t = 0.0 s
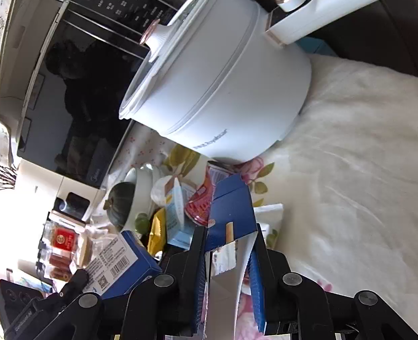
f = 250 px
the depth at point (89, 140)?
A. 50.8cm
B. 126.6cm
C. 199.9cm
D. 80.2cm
A. 50.8cm
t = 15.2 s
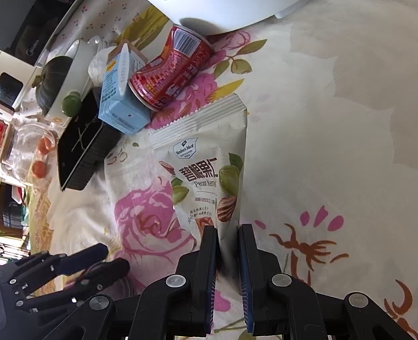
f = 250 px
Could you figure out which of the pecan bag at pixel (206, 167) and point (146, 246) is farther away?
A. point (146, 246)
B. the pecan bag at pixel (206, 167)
A. point (146, 246)
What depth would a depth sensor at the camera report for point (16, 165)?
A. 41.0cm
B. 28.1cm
A. 41.0cm
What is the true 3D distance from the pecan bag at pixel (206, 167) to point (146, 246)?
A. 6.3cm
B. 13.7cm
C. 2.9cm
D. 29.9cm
B. 13.7cm
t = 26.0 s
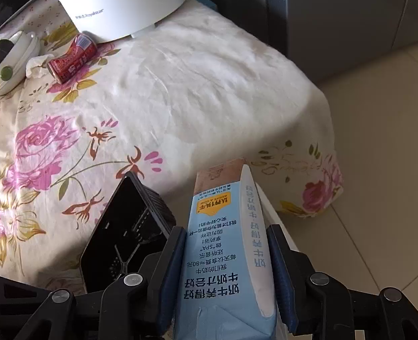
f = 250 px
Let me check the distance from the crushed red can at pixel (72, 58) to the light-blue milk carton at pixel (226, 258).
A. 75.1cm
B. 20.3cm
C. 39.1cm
C. 39.1cm
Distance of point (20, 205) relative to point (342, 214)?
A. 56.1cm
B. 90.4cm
A. 56.1cm
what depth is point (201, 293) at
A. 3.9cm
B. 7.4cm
B. 7.4cm
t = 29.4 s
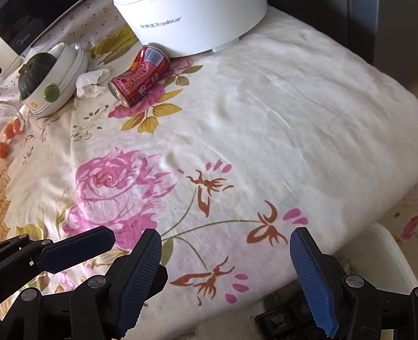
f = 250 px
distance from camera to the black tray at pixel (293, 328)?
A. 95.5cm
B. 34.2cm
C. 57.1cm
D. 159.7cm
B. 34.2cm
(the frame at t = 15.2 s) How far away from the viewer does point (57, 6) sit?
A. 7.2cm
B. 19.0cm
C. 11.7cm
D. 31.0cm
D. 31.0cm
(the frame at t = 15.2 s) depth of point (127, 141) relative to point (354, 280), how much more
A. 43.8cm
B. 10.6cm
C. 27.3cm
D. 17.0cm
D. 17.0cm
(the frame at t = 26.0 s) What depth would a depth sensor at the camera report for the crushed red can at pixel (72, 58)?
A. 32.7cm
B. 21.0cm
A. 32.7cm
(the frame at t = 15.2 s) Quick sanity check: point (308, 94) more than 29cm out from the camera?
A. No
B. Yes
A. No
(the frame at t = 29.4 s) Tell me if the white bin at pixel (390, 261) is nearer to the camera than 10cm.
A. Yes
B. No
B. No
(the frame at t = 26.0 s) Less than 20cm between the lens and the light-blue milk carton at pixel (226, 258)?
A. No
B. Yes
B. Yes
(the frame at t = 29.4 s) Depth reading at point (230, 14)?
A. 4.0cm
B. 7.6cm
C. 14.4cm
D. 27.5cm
D. 27.5cm
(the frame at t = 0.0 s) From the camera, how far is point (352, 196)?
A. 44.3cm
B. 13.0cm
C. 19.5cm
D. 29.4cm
C. 19.5cm
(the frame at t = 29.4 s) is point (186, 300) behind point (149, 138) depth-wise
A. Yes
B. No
B. No
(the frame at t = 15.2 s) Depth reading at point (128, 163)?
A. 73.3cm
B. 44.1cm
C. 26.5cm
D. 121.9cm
C. 26.5cm
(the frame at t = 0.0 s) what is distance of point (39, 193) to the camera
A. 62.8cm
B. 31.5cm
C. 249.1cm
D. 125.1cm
A. 62.8cm
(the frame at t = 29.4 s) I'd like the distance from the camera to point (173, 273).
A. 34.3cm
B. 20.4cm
B. 20.4cm
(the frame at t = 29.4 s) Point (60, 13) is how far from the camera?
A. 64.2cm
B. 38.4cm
B. 38.4cm
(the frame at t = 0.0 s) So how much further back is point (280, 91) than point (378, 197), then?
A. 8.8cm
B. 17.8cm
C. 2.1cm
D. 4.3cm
A. 8.8cm
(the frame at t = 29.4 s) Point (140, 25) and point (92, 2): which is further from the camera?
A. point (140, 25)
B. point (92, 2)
B. point (92, 2)
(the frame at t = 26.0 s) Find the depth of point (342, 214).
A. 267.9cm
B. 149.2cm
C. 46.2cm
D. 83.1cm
C. 46.2cm
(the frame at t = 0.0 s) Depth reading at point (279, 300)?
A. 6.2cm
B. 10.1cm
A. 6.2cm
